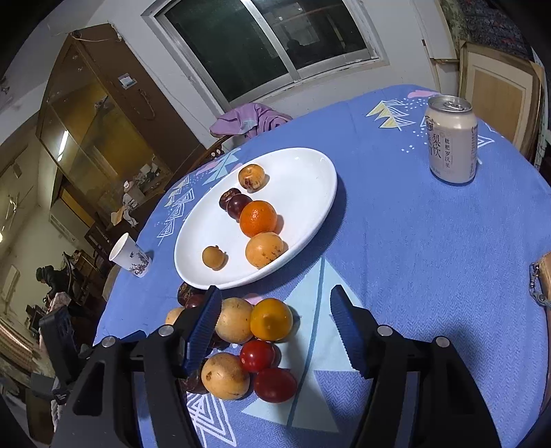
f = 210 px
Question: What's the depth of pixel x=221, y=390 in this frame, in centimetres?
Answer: 13.6 cm

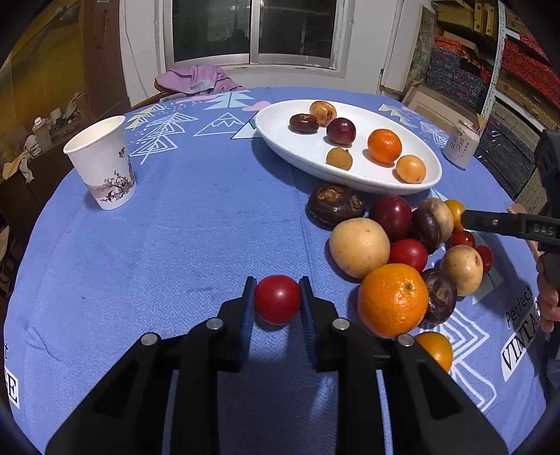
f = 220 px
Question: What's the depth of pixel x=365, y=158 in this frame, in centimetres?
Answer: 24.7 cm

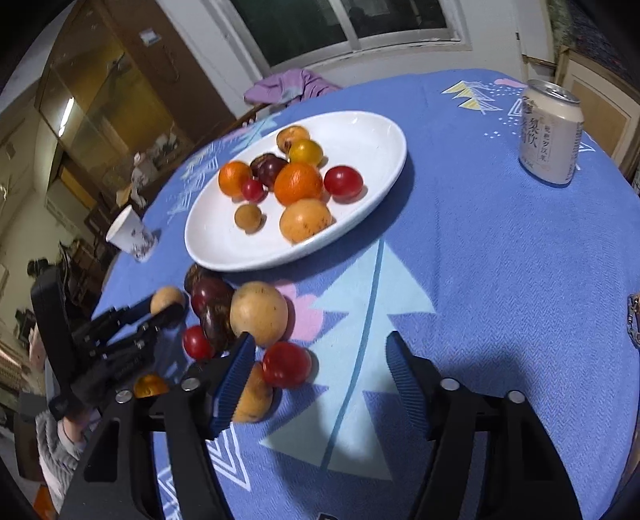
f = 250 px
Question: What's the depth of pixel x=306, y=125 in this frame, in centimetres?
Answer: 30.0 cm

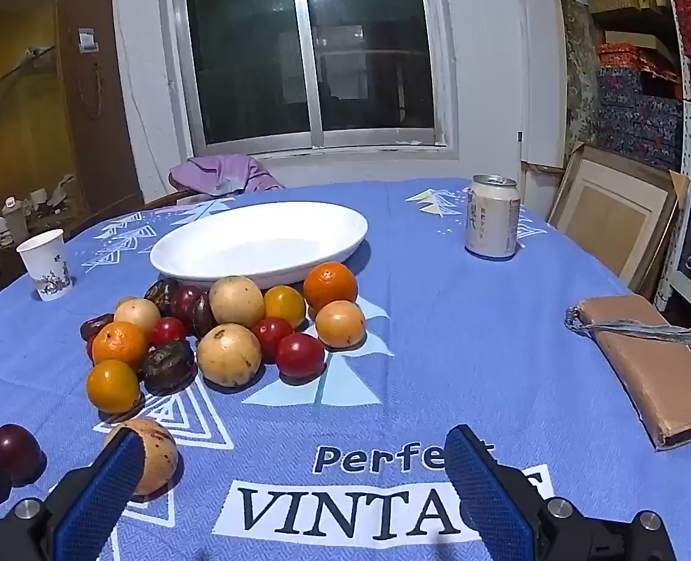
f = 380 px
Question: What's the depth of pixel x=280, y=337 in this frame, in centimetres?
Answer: 25.8 cm

